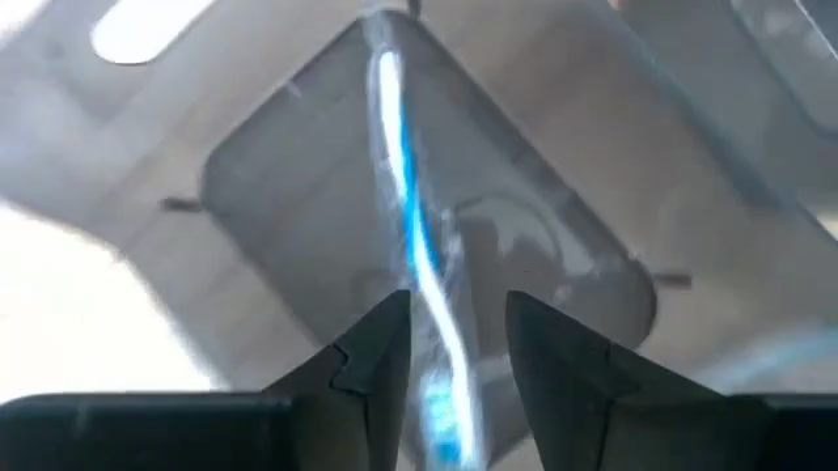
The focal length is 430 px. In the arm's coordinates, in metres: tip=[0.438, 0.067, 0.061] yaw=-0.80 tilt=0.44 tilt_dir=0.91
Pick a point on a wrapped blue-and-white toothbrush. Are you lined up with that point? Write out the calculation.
Wrapped blue-and-white toothbrush: at (409, 196)
Spot straight below the gripper: (458, 301)
Gap right in the image ≈ -0.019 m
Gap up in the image ≈ 0.039 m
Image right, in the arm's axes = (cos(yaw), sin(yaw)) = (cos(-0.80), sin(-0.80)) = (0.697, -0.717)
Image up, in the arm's axes = (-sin(yaw), cos(yaw)) = (0.717, 0.697)
Move = gap right · image right + gap up · image up = -0.019 · (0.697, -0.717) + 0.039 · (0.717, 0.697) = (0.015, 0.041) m
New position = tip + move = (0.438, 0.067) + (0.015, 0.041) = (0.453, 0.108) m
Length of the move = √(0.015² + 0.041²) = 0.044 m
Lined up (within 0.02 m)? 0.044 ≥ 0.02, so no
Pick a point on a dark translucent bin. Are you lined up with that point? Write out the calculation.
Dark translucent bin: at (274, 196)
Spot straight below the gripper: (458, 301)
Gap right in the image ≈ -0.076 m
Gap up in the image ≈ 0.042 m
Image right, in the arm's axes = (cos(yaw), sin(yaw)) = (cos(-0.80), sin(-0.80)) = (0.697, -0.717)
Image up, in the arm's axes = (-sin(yaw), cos(yaw)) = (0.717, 0.697)
Move = gap right · image right + gap up · image up = -0.076 · (0.697, -0.717) + 0.042 · (0.717, 0.697) = (-0.023, 0.084) m
New position = tip + move = (0.438, 0.067) + (-0.023, 0.084) = (0.415, 0.151) m
Length of the move = √((-0.023)² + 0.084²) = 0.087 m
Lined up (within 0.02 m)? 0.087 ≥ 0.02, so no
